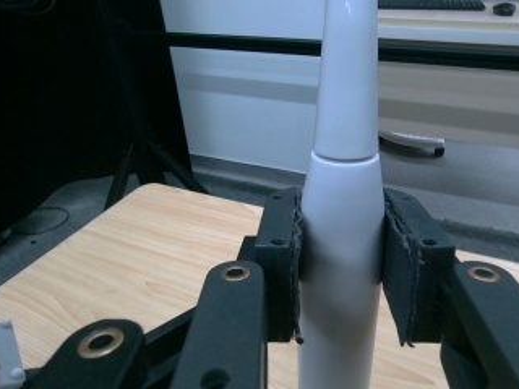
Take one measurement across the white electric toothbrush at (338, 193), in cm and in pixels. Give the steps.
Physical size ≈ 2.0 cm
Edges: (304, 193), (381, 195)
Size in pixels = √((381 − 304)² + (195 − 193)²) = 77 px
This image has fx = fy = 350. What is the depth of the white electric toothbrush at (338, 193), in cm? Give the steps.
Distance = focal length × physical size / size in pixels = 350 × 2.0 / 77 = 9.1 cm
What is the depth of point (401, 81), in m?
1.267
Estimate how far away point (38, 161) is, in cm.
131.6
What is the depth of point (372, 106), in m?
0.082
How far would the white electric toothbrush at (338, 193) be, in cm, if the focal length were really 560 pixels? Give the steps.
Distance = focal length × physical size / size in pixels = 560 × 2.0 / 77 = 14.5 cm
